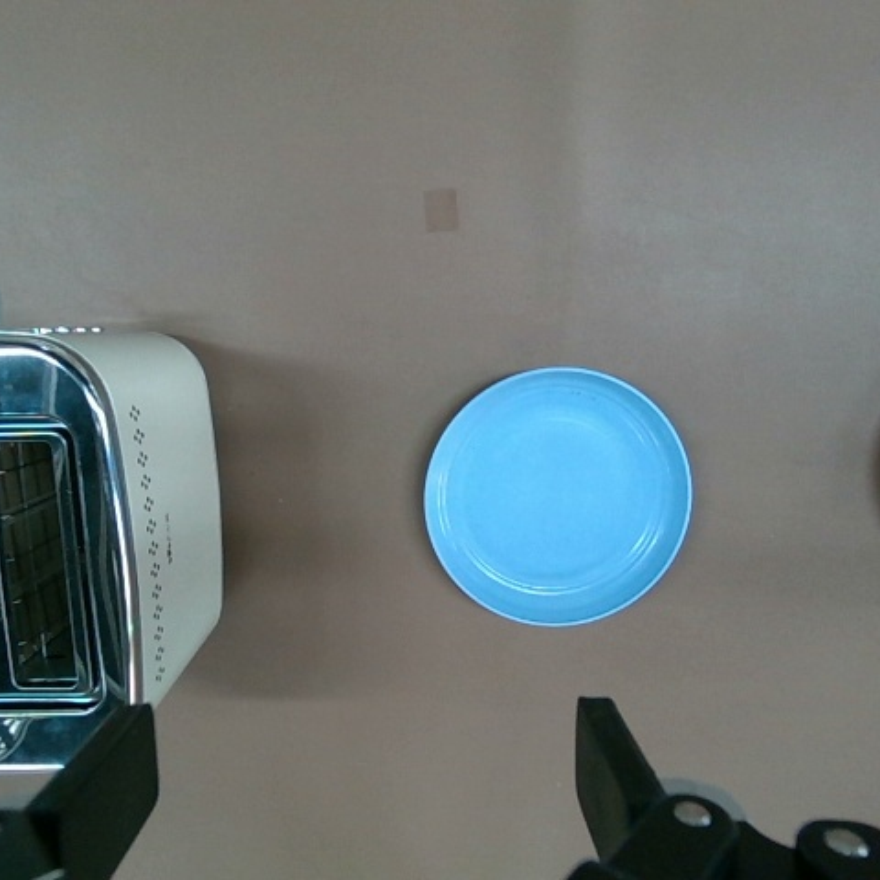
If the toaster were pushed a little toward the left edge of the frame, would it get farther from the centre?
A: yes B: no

A

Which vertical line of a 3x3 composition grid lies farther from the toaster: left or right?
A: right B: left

A

